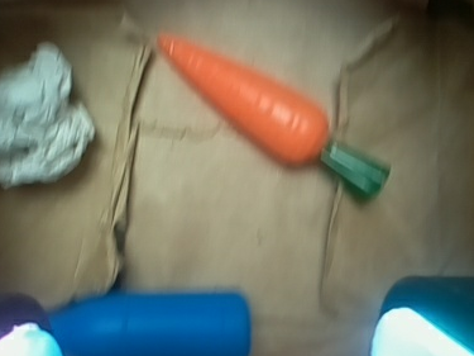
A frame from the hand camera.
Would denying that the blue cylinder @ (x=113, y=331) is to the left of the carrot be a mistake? Yes.
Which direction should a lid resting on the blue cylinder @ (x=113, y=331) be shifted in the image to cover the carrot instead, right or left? Right.
